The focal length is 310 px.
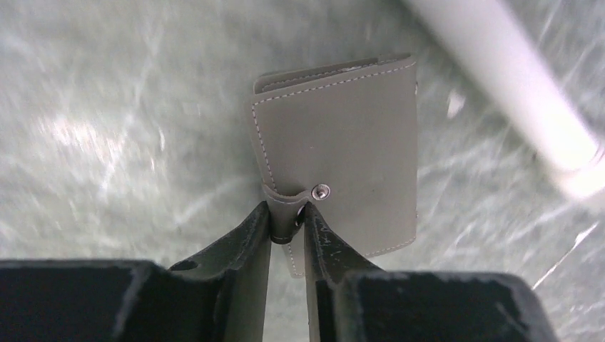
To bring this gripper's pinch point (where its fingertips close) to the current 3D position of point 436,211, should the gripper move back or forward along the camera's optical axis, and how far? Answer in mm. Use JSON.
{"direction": "forward", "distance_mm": 44}

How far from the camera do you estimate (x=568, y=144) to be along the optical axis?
0.159m

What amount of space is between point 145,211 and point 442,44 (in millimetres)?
166

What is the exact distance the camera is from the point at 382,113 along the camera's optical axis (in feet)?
0.444

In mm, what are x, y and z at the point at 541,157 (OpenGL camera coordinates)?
(137, 9, -174)

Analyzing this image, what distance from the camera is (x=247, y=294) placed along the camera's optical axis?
0.248 feet

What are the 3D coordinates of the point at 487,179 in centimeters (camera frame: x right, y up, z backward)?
(11.7, -0.4, -19.2)

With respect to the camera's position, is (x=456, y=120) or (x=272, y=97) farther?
(x=456, y=120)

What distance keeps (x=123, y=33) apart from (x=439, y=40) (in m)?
0.139

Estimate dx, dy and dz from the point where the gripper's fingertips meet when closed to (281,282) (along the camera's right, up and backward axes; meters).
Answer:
(-0.006, -0.050, -0.039)

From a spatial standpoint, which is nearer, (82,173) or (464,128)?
(82,173)

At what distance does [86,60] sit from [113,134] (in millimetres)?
30

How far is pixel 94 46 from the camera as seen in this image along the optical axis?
0.118 meters

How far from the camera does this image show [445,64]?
15.4 cm

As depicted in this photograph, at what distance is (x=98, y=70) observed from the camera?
0.398ft

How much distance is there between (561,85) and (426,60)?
0.092m

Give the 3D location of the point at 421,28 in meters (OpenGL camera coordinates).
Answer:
(0.056, 0.068, -0.143)

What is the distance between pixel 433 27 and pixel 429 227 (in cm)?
12.1

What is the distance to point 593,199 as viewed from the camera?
224 mm

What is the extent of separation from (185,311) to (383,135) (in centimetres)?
11.6

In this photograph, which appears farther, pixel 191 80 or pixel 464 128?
pixel 464 128

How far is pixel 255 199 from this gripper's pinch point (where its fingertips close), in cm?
2.1

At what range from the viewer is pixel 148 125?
134 mm

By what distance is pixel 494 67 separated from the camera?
138mm

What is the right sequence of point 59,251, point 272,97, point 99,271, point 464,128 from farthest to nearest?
1. point 464,128
2. point 59,251
3. point 272,97
4. point 99,271

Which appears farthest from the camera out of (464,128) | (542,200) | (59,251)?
(542,200)

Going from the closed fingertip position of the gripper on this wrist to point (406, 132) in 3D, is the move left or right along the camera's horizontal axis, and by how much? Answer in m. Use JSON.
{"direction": "right", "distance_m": 0.054}
